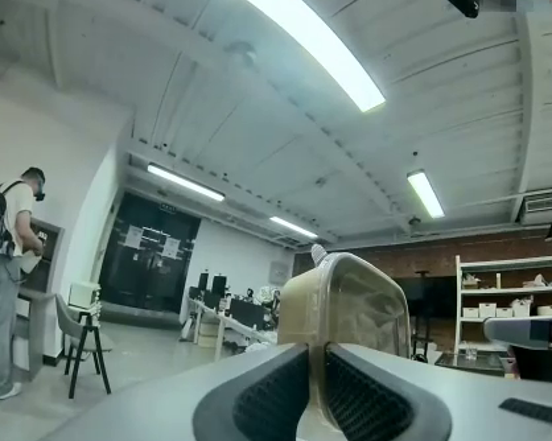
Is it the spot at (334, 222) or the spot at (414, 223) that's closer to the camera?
The spot at (414, 223)

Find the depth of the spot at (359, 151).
2.4 metres

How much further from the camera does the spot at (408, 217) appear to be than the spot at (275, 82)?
1.8 metres

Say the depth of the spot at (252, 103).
2.1 metres

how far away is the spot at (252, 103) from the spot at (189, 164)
1.8 metres

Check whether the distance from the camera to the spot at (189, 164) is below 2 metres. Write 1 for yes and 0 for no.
0

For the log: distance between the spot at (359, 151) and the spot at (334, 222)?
2.4 metres

